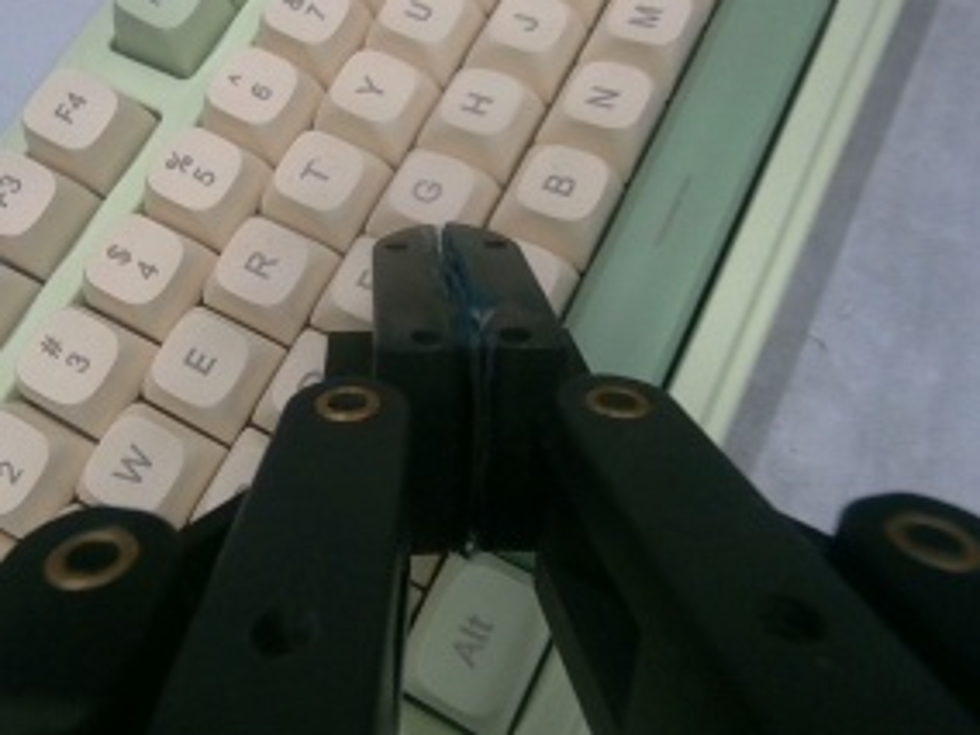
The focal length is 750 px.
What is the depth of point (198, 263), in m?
0.12
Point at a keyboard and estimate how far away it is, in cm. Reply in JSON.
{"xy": [581, 87], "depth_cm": 12.8}
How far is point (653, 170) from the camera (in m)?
0.12
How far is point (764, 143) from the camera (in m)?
0.12
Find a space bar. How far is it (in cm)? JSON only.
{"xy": [636, 301], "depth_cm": 11.4}
